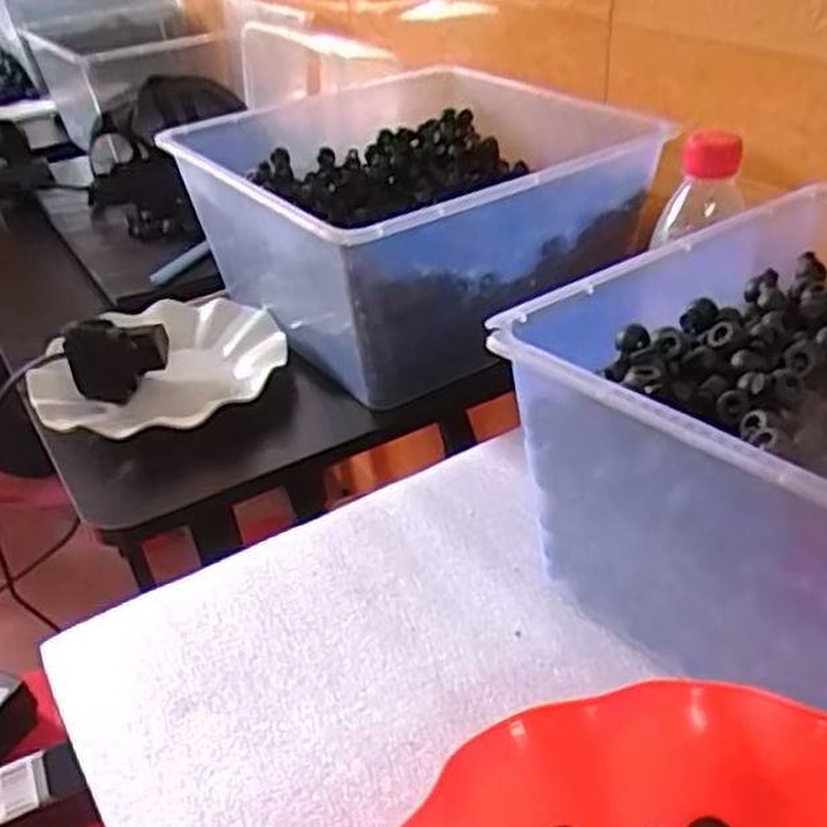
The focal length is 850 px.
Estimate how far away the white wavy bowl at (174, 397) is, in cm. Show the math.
Edges: (26, 389), (288, 350)
Physical size ≈ 20.4 cm
Apparent size = √((288 − 26)² + (389 − 350)²) = 265 px
Distance from the camera = focal length × physical size / apparent size = 850 × 20.4 / 265 = 65.4 cm
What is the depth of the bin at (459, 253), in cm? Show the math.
Edges: (208, 247), (674, 129)
Physical size ≈ 40.5 cm
Apparent size = √((674 − 208)² + (247 − 129)²) = 481 px
Distance from the camera = focal length × physical size / apparent size = 850 × 40.5 / 481 = 71.6 cm
